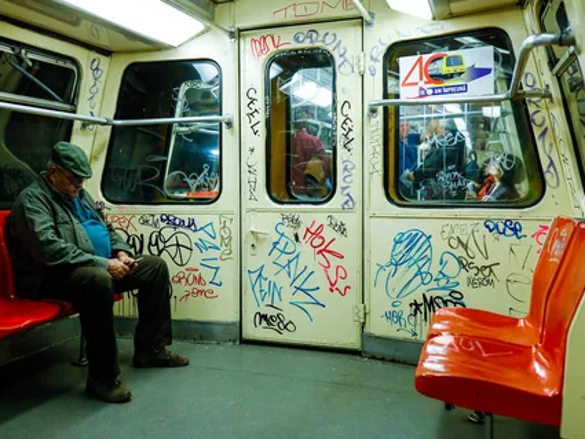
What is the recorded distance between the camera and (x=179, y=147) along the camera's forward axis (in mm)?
4264

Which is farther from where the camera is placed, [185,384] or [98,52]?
[98,52]

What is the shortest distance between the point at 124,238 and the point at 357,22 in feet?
8.39

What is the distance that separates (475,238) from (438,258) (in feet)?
0.90

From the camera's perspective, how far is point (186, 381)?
3.39 metres

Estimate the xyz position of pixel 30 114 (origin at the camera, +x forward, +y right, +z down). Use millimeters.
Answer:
(3765, -1995, -797)

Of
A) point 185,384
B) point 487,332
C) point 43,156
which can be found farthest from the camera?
point 43,156

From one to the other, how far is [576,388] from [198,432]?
69.7 inches

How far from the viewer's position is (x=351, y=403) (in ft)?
10.2

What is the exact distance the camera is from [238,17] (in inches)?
158

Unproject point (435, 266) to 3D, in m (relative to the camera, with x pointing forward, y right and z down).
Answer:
(3.69, 0.99, 0.32)

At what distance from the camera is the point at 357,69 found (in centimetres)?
382

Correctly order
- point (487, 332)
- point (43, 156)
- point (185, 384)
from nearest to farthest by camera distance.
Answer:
point (487, 332) < point (185, 384) < point (43, 156)

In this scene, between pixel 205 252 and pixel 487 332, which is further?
pixel 205 252

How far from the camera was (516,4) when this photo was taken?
3417mm

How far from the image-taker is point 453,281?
3.66 m

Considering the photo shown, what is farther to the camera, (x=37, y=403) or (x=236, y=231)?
(x=236, y=231)

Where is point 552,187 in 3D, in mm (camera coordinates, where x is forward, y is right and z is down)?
(3422, 1645, -204)

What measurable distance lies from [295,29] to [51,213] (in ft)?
7.36

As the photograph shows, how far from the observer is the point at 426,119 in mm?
3700

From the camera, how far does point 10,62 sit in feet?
11.3

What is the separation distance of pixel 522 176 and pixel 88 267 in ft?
9.44

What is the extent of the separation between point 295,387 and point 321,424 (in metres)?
0.52
